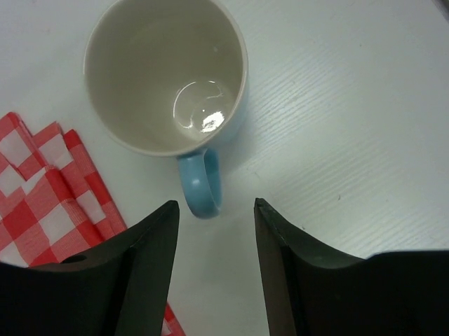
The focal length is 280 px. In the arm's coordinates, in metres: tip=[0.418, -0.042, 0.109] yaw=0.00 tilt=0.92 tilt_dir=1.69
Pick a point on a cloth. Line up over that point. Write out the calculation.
Cloth: pixel (59, 211)
Spot straight below the gripper: (216, 205)
Error right in the image ≈ -0.147 m
Error up in the image ≈ -0.012 m
Image right, in the arm's axes = (cos(yaw), sin(yaw)) = (cos(0.00), sin(0.00)) = (1.000, 0.000)
Image up, in the arm's axes = (-sin(yaw), cos(yaw)) = (0.000, 1.000)
Move = error right · image right + error up · image up = -0.147 · (1.000, 0.000) + (-0.012) · (0.000, 1.000) = (-0.147, -0.012) m
Goal = tip + move = (0.418, -0.042) + (-0.147, -0.012) = (0.271, -0.054) m
Distance to move = √((-0.147)² + (-0.012)²) = 0.147 m
Already lined up (within 0.02 m)? 0.147 ≥ 0.02, so no
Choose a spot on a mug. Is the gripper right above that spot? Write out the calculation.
Mug: pixel (192, 87)
Spot straight below the gripper: (216, 205)
Error right in the image ≈ -0.031 m
Error up in the image ≈ 0.089 m
Image right, in the arm's axes = (cos(yaw), sin(yaw)) = (cos(0.00), sin(0.00)) = (1.000, 0.000)
Image up, in the arm's axes = (-sin(yaw), cos(yaw)) = (0.000, 1.000)
Move = error right · image right + error up · image up = -0.031 · (1.000, 0.000) + 0.089 · (0.000, 1.000) = (-0.031, 0.089) m
Goal = tip + move = (0.418, -0.042) + (-0.031, 0.089) = (0.387, 0.047) m
Distance to move = √((-0.031)² + 0.089²) = 0.094 m
Lined up (within 0.02 m)? 0.094 ≥ 0.02, so no
